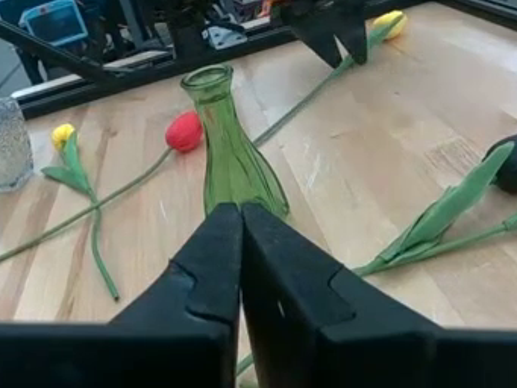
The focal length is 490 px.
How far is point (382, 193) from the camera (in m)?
0.365
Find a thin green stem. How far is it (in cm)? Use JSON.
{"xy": [135, 184], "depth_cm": 48.6}
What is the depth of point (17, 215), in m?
0.495
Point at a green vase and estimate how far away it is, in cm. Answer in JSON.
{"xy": [240, 179], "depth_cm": 34.3}
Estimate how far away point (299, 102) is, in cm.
54.5
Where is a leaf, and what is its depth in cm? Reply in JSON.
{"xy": [425, 232], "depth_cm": 30.3}
